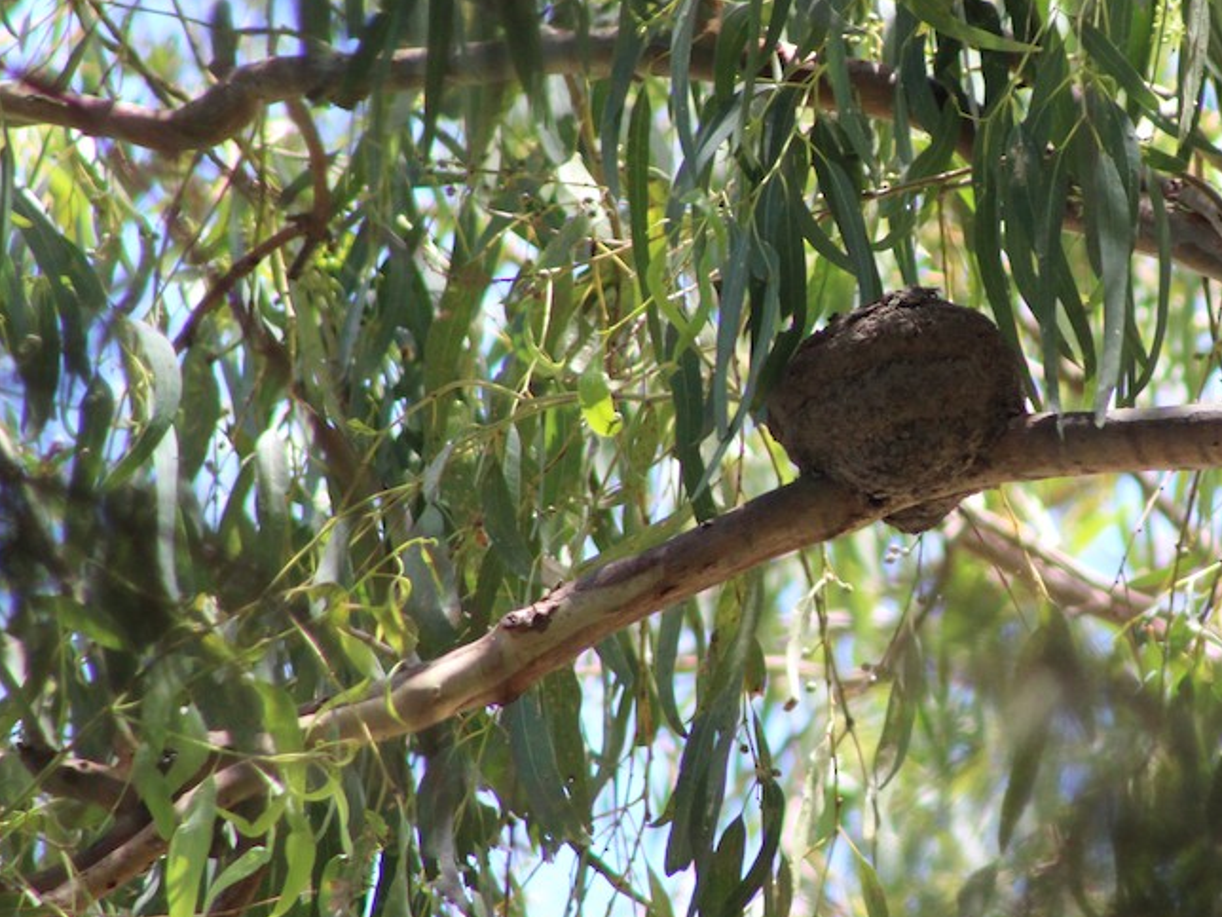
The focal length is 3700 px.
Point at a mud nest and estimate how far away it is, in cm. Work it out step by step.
Position in the image: (898, 401)
Edge pixels: (784, 445), (1014, 355)
Size in the image = sqrt((1014 - 784)**2 + (445 - 355)**2) = 247 px
Actual size ~ 14.5 cm
Distance = focal length * actual size / size in the image = 3700 * 14.5 / 247 = 217.2 cm
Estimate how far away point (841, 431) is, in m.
2.155
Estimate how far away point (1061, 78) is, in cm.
226.3
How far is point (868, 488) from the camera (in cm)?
216.8
